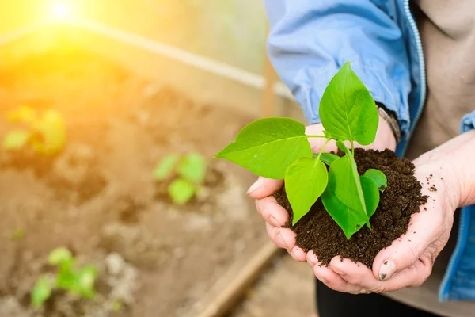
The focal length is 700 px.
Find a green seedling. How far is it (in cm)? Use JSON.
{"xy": [310, 167], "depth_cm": 55.7}
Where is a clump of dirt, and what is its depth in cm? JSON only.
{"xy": [381, 222], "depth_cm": 57.2}
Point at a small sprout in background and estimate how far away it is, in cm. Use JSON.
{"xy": [65, 278], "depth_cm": 111.3}
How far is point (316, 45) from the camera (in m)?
0.645
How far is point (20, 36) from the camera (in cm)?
145.1
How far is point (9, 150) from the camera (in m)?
1.326
